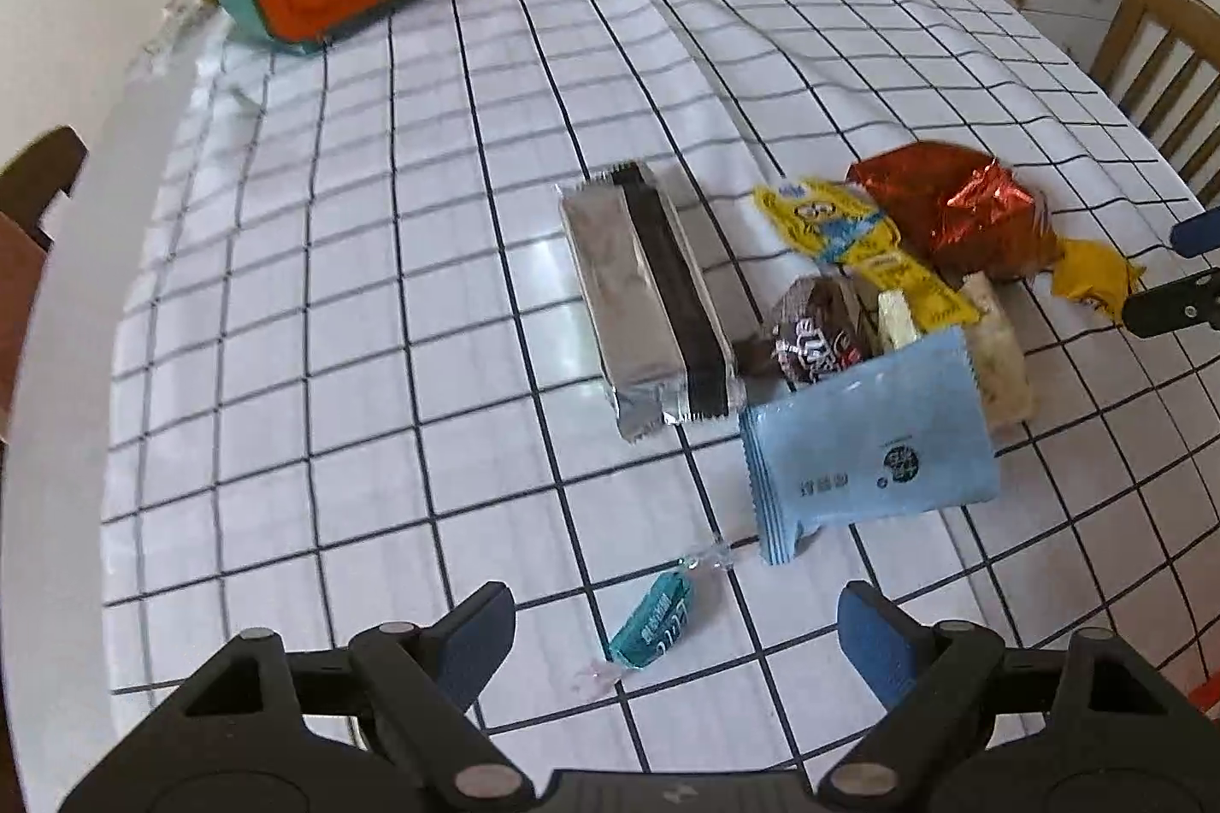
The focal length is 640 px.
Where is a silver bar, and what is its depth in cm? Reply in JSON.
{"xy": [646, 303], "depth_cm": 22.9}
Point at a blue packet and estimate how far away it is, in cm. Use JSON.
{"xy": [869, 448], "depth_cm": 19.8}
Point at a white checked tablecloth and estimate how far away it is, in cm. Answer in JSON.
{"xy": [360, 315], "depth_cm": 24.7}
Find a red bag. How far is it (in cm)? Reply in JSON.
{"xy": [958, 209], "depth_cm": 24.0}
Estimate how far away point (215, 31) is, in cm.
34.0
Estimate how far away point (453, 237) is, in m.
0.267
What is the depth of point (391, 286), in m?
0.254
